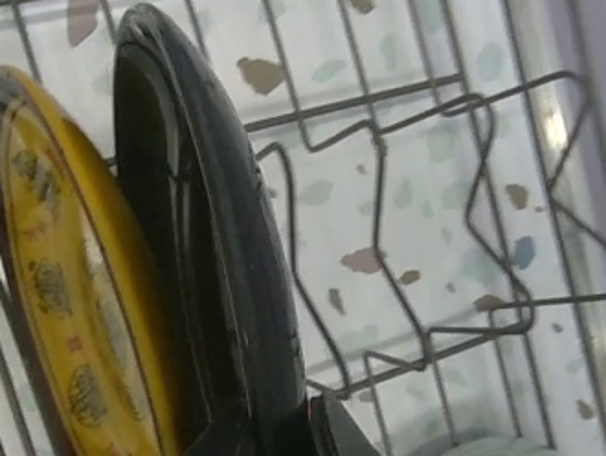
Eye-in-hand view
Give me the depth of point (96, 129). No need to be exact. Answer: It's about 28 cm away.
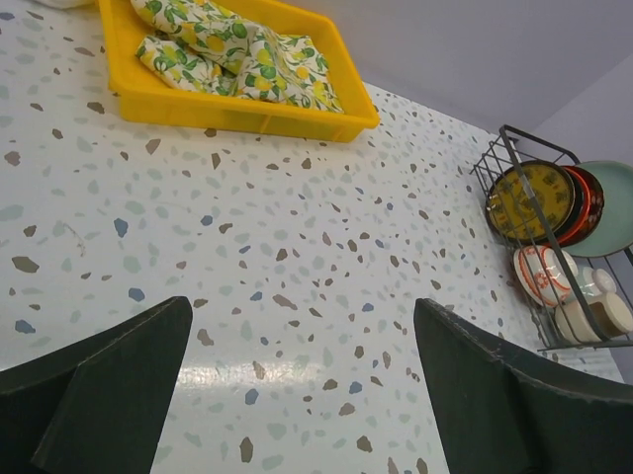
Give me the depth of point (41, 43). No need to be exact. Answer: It's about 44 cm away.
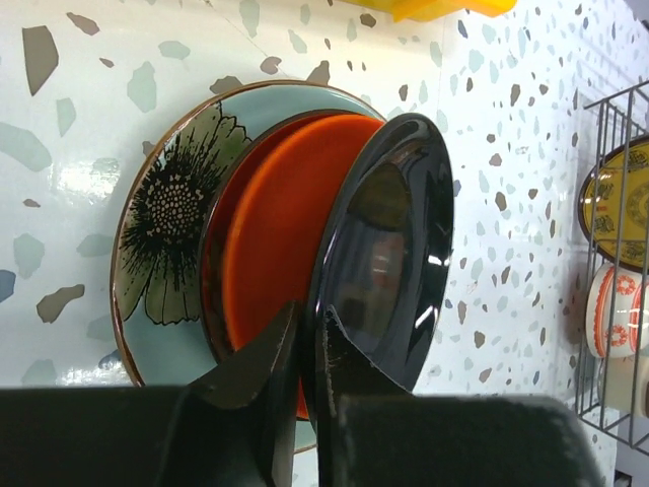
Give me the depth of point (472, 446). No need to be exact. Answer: It's about 3 cm away.
